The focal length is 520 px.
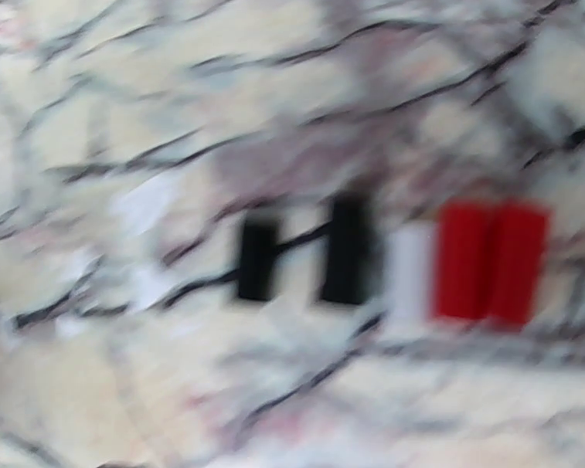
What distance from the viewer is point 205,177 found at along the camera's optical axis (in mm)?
207

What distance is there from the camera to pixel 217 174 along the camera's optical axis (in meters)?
0.205

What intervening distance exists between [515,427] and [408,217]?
0.081m

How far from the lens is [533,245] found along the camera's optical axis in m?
0.144

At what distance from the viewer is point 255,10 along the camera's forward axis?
8.03 inches

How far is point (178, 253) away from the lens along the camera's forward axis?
0.209 metres

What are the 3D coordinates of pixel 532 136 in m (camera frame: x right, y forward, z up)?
(0.080, 0.158, 0.033)

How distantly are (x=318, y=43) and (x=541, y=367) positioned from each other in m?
0.142

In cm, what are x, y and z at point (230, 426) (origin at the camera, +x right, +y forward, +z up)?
(-2.4, 19.4, -7.5)

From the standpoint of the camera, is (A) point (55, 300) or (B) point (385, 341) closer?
(B) point (385, 341)

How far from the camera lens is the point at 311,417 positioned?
18.1 centimetres

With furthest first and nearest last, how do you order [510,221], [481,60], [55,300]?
[55,300] > [481,60] > [510,221]

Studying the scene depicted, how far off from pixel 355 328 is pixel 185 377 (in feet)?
0.246

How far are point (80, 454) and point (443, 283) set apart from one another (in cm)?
19.4

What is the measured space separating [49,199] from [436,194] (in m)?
0.188

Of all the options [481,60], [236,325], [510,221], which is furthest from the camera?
[236,325]

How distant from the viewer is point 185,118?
213 mm

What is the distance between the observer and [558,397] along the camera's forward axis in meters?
0.148

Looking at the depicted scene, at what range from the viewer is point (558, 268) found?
0.152m

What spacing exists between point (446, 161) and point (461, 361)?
6.7 centimetres

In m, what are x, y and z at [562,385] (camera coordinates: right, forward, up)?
(0.089, 0.147, -0.048)

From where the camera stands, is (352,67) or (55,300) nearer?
(352,67)

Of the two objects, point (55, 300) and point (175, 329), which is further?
point (55, 300)
